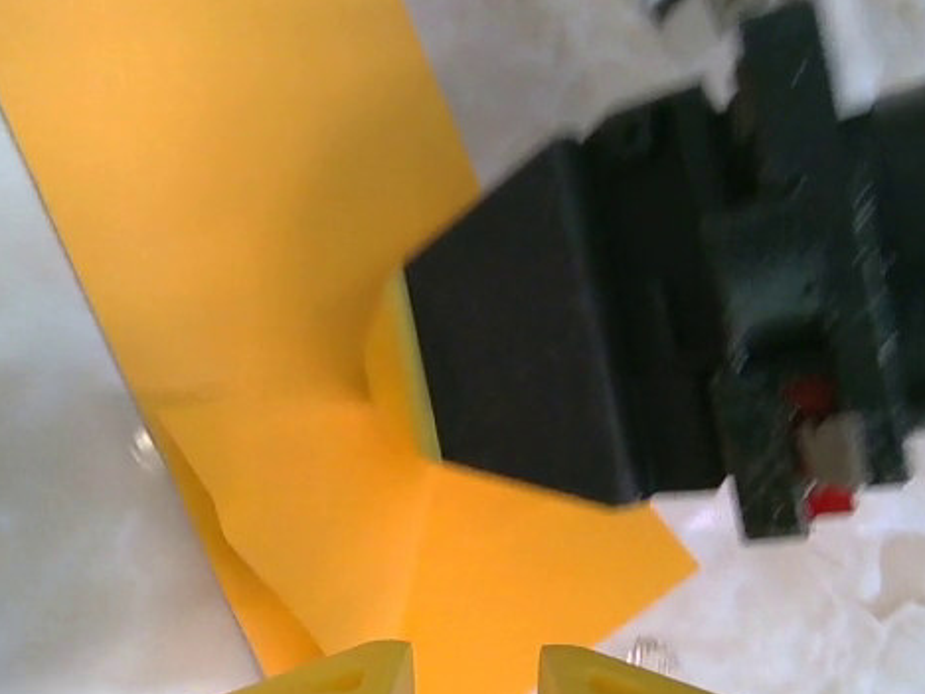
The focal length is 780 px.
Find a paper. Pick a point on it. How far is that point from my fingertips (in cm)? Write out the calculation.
Where the fingertips would meet: at (478, 680), depth ≈ 9.4 cm
Paper: at (214, 82), depth ≈ 16.6 cm
Ahead = object depth − fingertip depth = 16.6 − 9.4 = 7.2 cm
Right of the fingertips ≈ -5.6 cm
Down from the fingertips ≈ -10.2 cm
Total distance = √(ahead² + right² + down²) = √(7.2² + (-5.6)² + (-10.2)²) = 13.7 cm
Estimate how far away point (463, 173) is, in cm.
19.3
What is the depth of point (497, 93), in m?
0.20
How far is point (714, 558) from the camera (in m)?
0.22
